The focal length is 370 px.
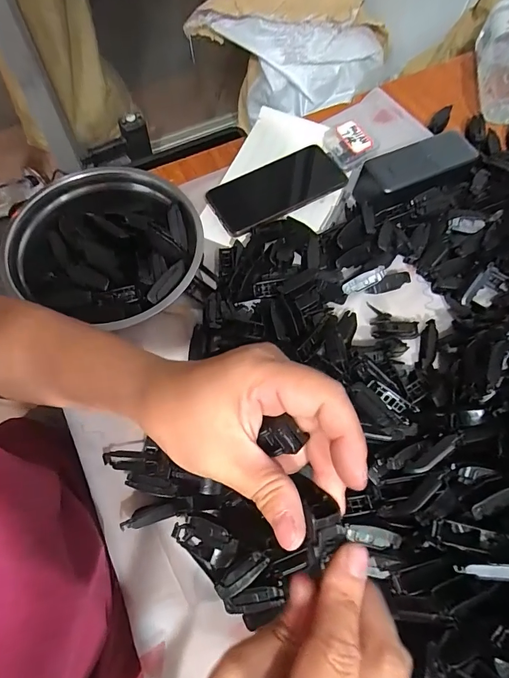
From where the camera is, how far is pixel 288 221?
0.441 metres

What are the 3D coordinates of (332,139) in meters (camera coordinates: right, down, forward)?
(0.099, -0.260, 0.516)

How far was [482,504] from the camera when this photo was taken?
0.287 metres

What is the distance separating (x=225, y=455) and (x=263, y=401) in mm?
31

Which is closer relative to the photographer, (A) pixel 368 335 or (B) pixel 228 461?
(B) pixel 228 461

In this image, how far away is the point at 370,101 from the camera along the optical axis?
54.5cm

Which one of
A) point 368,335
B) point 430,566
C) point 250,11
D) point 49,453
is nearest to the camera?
point 430,566

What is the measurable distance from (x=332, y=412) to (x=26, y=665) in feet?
0.668

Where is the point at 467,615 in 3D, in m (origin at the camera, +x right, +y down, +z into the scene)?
(0.153, 0.202, 0.273)

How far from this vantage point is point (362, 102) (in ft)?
1.800

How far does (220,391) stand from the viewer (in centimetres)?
16.9

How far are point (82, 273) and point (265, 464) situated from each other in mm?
317

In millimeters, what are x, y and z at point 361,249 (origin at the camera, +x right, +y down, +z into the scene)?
(114, -95, 423)

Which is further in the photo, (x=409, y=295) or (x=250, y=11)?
(x=250, y=11)

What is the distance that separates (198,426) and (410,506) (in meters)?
0.230

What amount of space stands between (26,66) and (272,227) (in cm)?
105.0

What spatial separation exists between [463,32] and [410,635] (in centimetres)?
89.0

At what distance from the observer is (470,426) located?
340 mm

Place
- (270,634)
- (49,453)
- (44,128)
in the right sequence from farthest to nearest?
(44,128)
(49,453)
(270,634)

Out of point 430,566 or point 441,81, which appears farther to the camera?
point 441,81

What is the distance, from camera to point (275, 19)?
93.0 centimetres

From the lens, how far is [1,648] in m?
0.164

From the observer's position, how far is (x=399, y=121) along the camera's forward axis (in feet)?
1.759
